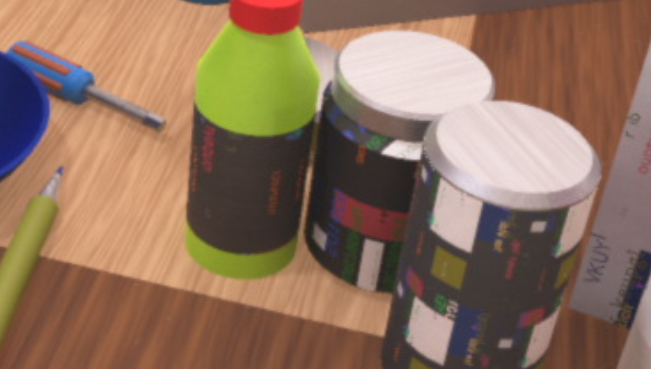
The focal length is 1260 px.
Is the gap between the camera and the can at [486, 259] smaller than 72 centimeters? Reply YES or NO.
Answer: YES.
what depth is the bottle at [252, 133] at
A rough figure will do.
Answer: Approx. 53 centimeters.
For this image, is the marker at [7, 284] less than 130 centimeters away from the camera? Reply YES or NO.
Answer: YES.
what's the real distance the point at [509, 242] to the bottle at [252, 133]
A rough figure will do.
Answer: Approx. 13 centimeters.
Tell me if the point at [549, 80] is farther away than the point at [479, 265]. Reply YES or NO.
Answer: YES.
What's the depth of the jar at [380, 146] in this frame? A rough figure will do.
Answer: Approx. 53 centimeters.
